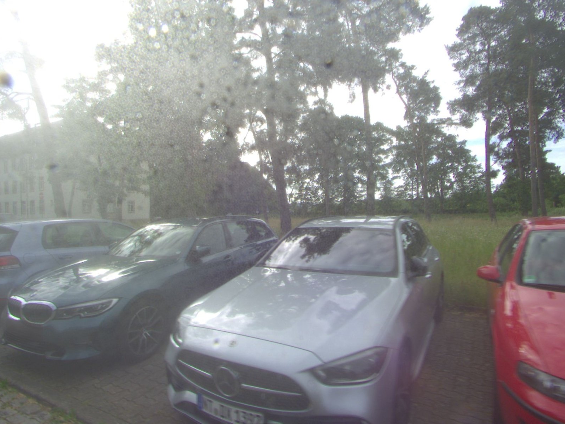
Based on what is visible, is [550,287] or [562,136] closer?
[550,287]

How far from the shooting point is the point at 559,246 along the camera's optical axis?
144 inches

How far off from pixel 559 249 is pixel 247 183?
7492 mm

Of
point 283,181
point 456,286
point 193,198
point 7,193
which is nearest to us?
point 456,286

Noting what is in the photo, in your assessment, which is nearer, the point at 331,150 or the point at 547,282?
the point at 547,282

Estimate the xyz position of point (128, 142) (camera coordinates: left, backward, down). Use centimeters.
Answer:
(1095, -2414, -470)

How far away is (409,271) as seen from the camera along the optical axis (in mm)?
3223

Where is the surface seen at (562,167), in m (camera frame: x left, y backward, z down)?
(-32.79, -42.42, -5.05)

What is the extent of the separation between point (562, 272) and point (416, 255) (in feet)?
4.54

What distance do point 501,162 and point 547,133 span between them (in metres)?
7.67

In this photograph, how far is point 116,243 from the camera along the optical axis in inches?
209

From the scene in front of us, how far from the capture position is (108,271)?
378 cm

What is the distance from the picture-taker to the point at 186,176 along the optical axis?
80.5 feet

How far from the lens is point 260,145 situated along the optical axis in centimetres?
970

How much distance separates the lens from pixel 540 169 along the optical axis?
121 feet

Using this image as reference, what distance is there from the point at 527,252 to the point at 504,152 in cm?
5226

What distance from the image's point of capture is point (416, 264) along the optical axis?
126 inches

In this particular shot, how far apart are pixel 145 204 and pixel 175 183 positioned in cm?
4254

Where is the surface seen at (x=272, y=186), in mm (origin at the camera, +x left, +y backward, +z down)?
(350, -11826, -853)

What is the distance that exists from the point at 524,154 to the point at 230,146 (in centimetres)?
4182

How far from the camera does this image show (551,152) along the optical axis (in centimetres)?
4266

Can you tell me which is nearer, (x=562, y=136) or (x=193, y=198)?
(x=193, y=198)

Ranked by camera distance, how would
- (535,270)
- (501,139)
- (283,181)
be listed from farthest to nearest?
(501,139) > (283,181) > (535,270)
